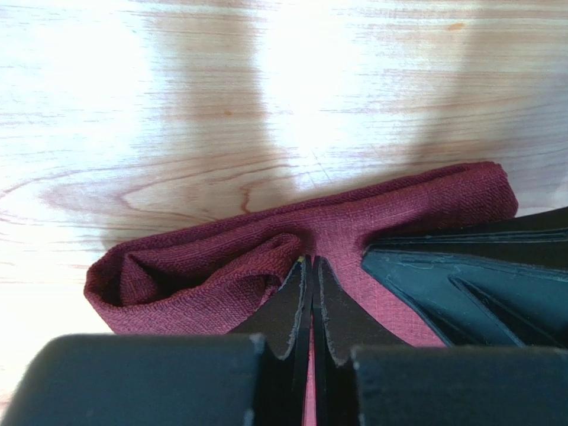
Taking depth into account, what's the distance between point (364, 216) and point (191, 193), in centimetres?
6.3 centimetres.
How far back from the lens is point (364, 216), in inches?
5.6 inches.
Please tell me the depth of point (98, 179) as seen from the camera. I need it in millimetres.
125 millimetres.
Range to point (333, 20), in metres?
0.108 metres.
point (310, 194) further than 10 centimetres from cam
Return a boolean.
True
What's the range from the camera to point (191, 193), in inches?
5.3 inches.
